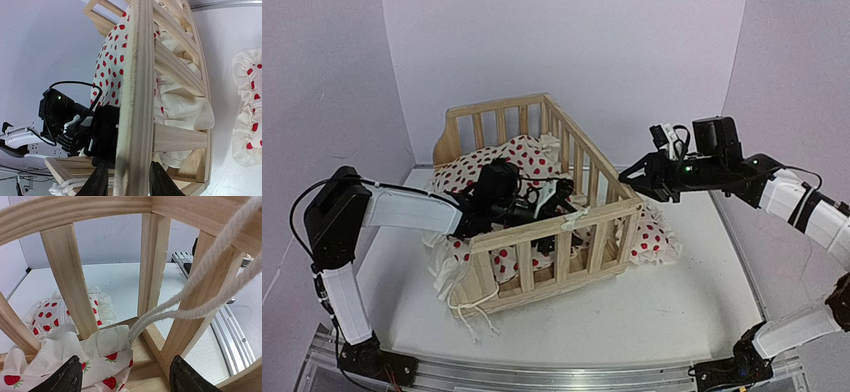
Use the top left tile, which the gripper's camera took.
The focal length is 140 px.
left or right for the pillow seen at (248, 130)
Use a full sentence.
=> To bring the tool in line with the pillow seen at (248, 130), nudge it right.
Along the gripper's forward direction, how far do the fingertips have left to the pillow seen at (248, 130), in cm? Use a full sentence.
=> Along where the gripper points, the separation between its tips and the pillow seen at (248, 130) is 9.4 centimeters.
